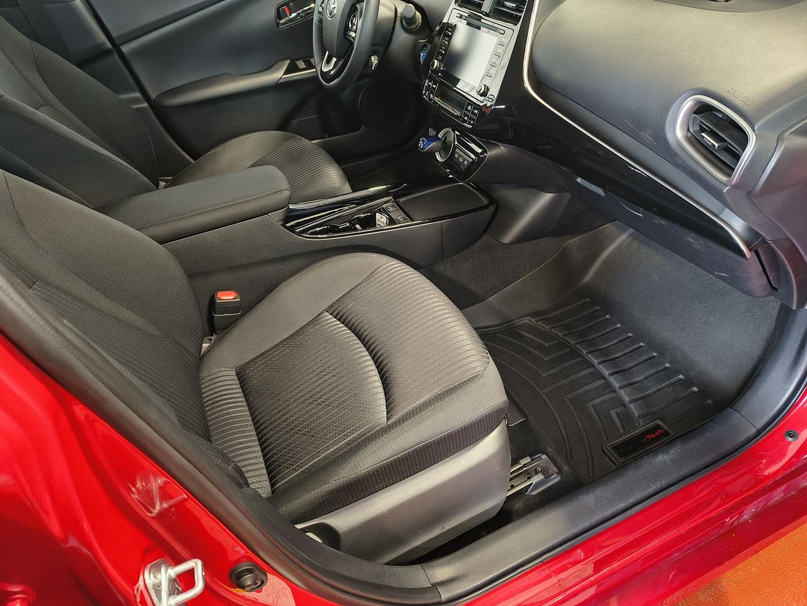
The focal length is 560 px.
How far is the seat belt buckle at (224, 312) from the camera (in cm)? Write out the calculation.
Opposite edges: (219, 291), (219, 333)
Real span ≈ 7.9 cm
Apparent span = 333 - 291 = 42 px
Distance from the camera = focal length * real span / apparent span = 560 * 7.9 / 42 = 105.3 cm
